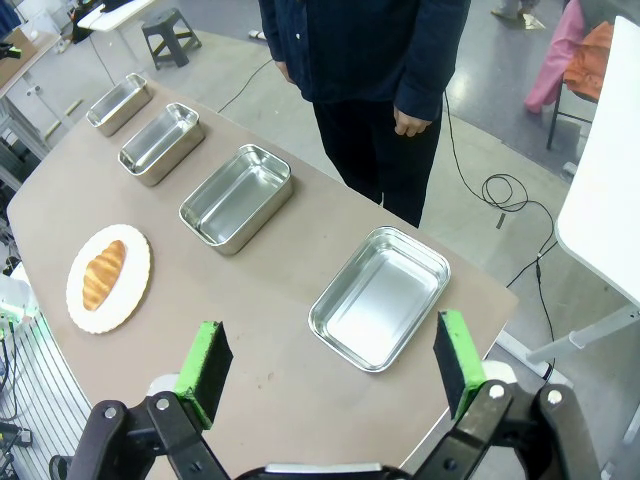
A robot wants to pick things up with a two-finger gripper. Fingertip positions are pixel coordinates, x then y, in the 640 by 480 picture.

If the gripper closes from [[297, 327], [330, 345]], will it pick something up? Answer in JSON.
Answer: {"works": false, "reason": "slips"}

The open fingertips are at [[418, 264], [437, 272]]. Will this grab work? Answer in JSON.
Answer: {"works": false, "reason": "too_narrow"}

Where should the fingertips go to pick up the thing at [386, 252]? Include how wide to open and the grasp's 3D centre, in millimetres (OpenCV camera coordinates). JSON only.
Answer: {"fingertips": [[416, 305], [433, 317]], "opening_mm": 30, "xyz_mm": [144, 89, 481]}

